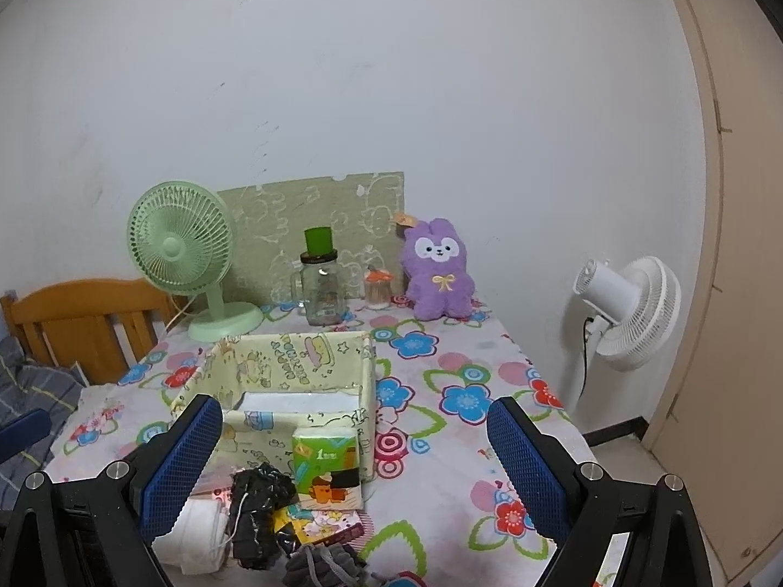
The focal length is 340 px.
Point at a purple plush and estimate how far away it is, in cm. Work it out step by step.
Pixel: (438, 269)
Edge pixels: (403, 274), (466, 265)
Size in pixels = √((466 - 403)² + (274 - 265)²) = 64 px
Physical size ≈ 12.9 cm
Depth = focal length · physical size / size in pixels = 340 · 12.9 / 64 = 68.5 cm
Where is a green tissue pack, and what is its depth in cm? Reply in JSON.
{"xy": [327, 474], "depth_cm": 24.7}
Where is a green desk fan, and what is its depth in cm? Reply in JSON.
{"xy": [182, 253], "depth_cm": 52.0}
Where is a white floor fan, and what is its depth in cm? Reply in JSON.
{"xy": [629, 313], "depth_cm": 57.0}
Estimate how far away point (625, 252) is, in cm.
72.5
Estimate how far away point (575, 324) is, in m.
0.808
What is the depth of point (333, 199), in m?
0.708
